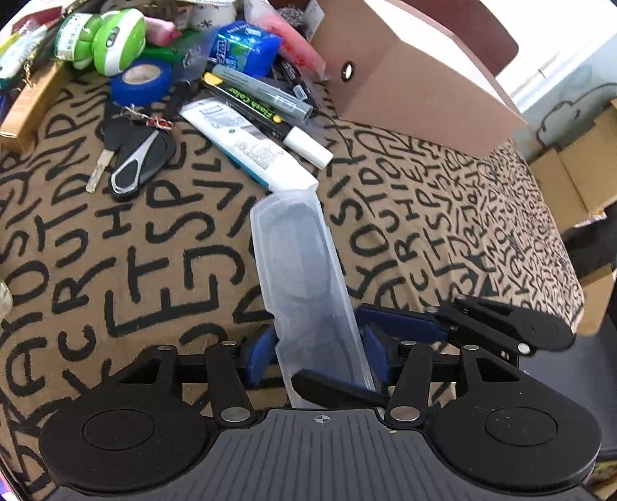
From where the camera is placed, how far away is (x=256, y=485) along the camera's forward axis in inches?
1.54

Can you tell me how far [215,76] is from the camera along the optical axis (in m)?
0.202

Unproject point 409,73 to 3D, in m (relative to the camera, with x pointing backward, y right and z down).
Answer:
(-0.234, 0.090, -0.188)

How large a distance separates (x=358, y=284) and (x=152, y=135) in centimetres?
18.8

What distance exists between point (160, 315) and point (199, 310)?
0.076ft

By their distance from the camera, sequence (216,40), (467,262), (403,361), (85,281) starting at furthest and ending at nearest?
(467,262)
(216,40)
(85,281)
(403,361)

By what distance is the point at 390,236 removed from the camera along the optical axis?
0.247m

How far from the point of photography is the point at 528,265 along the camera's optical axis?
0.373 meters

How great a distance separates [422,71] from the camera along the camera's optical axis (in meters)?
0.231

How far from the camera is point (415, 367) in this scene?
82mm

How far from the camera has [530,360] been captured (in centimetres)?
11.2

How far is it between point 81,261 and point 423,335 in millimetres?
213

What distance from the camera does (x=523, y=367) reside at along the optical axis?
10.9 centimetres

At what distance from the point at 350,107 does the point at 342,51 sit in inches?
3.12

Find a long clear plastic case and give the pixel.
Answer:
(304, 277)

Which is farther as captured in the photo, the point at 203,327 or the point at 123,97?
the point at 123,97

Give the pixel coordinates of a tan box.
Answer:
[30, 107]

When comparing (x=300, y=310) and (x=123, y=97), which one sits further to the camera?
(x=123, y=97)

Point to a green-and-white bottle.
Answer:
[101, 37]

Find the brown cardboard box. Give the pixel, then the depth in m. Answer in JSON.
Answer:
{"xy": [416, 73], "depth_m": 0.235}

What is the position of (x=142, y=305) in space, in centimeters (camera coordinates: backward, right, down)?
(-13.7, -9.8, 2.4)

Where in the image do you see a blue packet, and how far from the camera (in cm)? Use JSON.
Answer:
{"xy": [247, 48], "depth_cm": 19.6}
